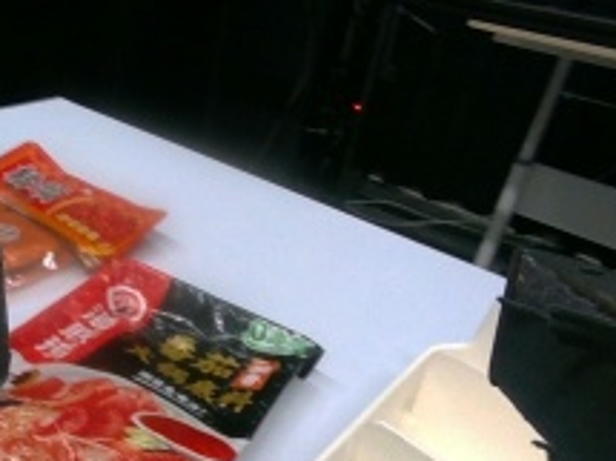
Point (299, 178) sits 195 centimeters from the camera.
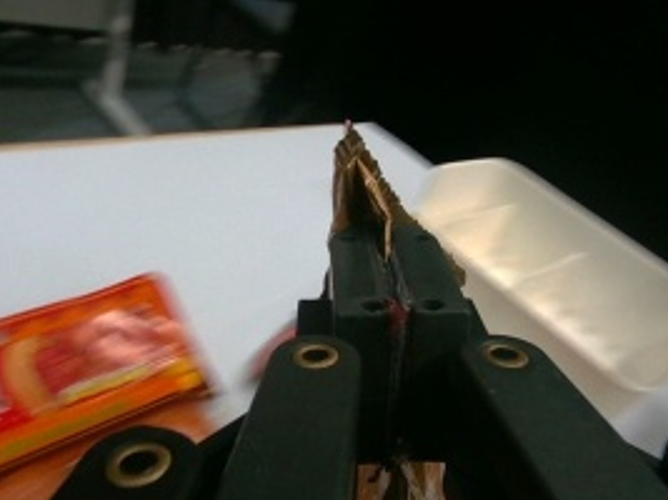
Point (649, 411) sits 45 centimeters from the camera.
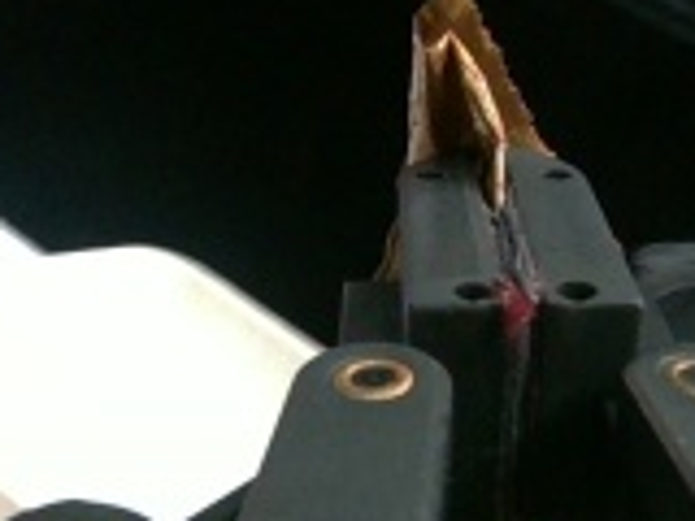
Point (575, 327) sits 8 centimeters from the camera.
